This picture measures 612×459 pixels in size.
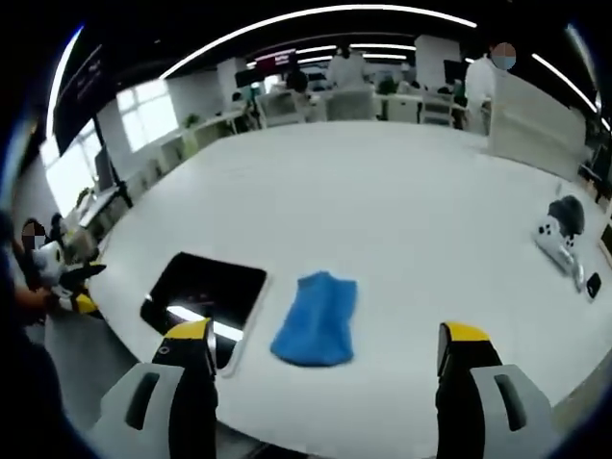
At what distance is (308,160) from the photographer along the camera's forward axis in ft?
1.950

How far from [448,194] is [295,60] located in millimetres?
2935

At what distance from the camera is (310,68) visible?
405.4 cm

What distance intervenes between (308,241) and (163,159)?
4857 mm

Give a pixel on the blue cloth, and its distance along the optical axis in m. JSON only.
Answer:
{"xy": [316, 318], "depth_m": 0.198}

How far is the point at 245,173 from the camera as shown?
602 mm

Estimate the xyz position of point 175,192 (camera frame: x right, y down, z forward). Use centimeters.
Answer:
(-48.3, -13.6, 63.2)

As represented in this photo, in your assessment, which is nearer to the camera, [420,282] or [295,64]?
[420,282]

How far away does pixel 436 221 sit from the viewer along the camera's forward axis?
12.30 inches

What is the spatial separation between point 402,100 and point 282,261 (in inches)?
112.50

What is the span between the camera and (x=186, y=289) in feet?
0.935

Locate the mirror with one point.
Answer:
(203,295)

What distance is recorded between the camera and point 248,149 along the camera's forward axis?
818 mm

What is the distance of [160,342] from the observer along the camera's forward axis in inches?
8.55

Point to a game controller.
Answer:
(560, 236)

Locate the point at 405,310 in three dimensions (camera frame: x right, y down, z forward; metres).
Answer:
(0.120, 0.098, 0.211)

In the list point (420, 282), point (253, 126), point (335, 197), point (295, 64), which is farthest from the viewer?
point (253, 126)

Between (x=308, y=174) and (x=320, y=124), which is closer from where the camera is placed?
(x=308, y=174)

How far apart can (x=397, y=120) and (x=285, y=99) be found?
1.575m

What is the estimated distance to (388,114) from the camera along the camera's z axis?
2.286 meters
